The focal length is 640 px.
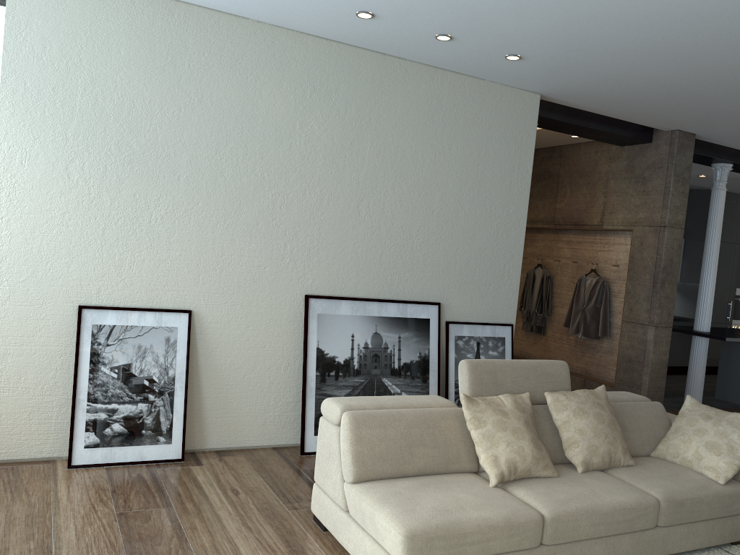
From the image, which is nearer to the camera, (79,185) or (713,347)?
(79,185)

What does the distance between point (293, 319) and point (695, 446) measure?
274cm

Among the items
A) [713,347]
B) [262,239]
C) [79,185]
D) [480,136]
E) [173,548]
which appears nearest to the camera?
[173,548]

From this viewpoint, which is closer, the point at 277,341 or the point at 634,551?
the point at 634,551

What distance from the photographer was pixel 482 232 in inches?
212

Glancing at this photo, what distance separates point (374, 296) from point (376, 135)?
48.6 inches

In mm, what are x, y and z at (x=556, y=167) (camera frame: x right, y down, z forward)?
(2280, -1351, 7854)

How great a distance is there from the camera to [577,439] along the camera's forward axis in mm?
3640

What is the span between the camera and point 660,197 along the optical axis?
6.50 metres

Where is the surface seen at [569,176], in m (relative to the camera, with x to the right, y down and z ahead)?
(2.37, -1.20, 7.64)

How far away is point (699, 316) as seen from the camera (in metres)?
7.51

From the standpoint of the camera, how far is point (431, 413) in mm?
3442

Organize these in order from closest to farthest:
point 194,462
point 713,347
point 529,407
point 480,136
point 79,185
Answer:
point 529,407 → point 79,185 → point 194,462 → point 480,136 → point 713,347

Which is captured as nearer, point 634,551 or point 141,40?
point 634,551

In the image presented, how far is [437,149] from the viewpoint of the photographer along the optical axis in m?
5.13

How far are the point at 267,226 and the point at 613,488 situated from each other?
108 inches

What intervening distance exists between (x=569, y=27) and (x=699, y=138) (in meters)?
3.50

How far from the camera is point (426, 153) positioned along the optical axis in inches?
200

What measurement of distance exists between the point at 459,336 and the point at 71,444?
2985 mm

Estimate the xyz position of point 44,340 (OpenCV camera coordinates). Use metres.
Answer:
(-2.01, 0.39, 3.97)

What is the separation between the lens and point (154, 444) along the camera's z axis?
164 inches

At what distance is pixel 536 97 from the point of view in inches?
218

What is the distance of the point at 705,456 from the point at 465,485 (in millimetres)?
1595
